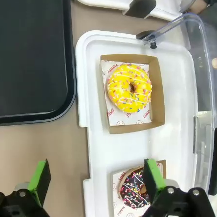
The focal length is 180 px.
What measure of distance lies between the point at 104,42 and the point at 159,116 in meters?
0.183

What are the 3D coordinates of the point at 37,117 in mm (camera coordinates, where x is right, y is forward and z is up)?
(-121, 284, -16)

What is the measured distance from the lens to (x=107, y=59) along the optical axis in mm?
320

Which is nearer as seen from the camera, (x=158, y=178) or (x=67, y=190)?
(x=158, y=178)

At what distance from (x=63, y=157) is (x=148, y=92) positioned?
200 mm

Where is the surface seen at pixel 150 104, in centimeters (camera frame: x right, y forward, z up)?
(8.9, 36.8, 0.9)

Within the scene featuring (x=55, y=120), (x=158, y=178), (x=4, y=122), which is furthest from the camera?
(x=55, y=120)

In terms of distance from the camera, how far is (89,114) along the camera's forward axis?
11.81 inches

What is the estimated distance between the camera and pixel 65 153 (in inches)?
12.03

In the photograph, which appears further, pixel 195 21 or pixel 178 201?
pixel 195 21

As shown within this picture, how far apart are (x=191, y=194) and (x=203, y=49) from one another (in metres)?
0.204

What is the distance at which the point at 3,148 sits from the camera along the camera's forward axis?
0.865ft

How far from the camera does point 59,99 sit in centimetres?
30.1

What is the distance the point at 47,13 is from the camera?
0.294m

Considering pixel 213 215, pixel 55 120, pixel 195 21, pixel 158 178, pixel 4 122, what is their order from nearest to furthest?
pixel 213 215 < pixel 158 178 < pixel 195 21 < pixel 4 122 < pixel 55 120

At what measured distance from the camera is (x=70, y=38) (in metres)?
0.302

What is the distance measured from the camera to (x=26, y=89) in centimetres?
28.0

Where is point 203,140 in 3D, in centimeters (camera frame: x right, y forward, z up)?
(24.6, 40.8, -8.0)

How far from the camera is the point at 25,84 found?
280 mm

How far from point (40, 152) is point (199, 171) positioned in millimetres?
398

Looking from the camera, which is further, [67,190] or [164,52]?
[164,52]

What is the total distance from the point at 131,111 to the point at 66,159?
14.8 cm

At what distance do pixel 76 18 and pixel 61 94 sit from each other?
0.513ft
